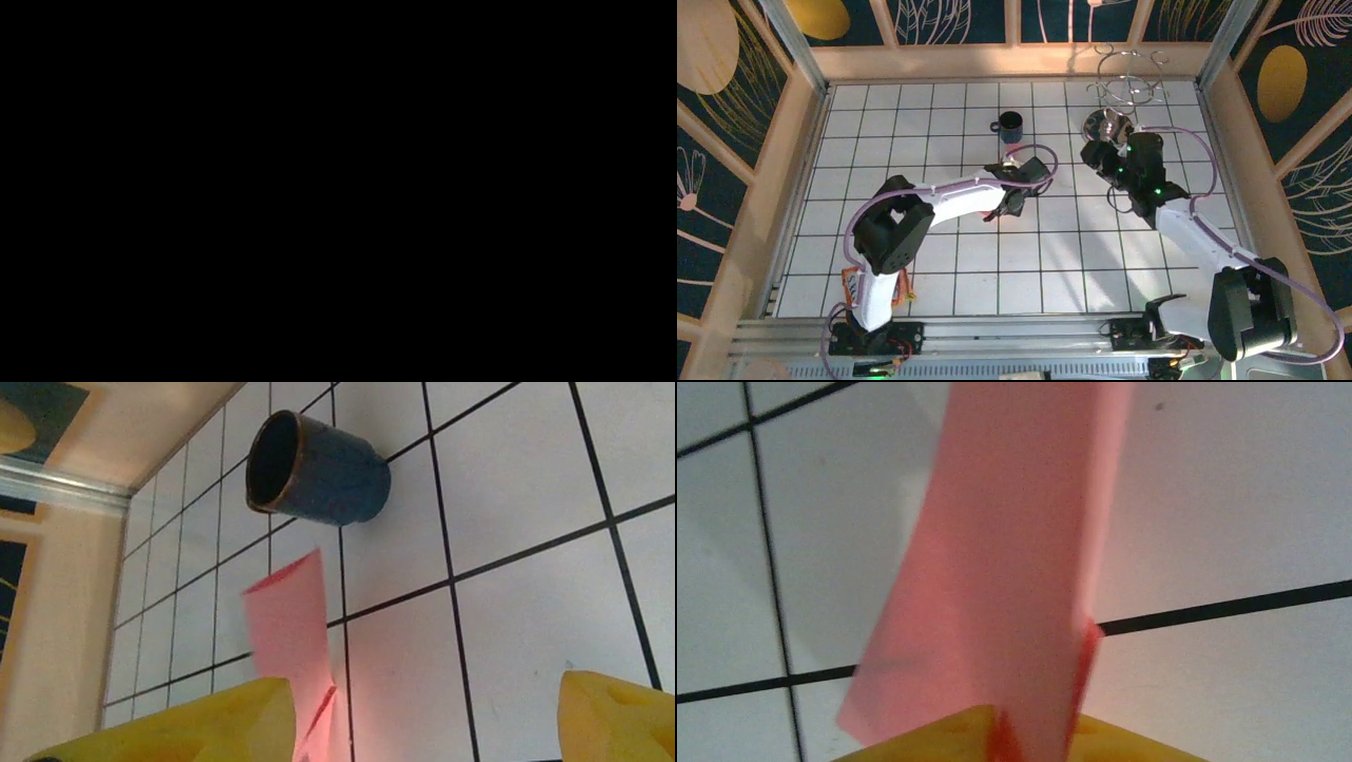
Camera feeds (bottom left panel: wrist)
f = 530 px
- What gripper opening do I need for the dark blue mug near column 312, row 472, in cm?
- 6.0 centimetres.
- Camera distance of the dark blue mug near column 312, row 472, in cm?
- 31.2 centimetres.
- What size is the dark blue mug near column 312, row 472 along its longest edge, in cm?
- 9.8 centimetres.
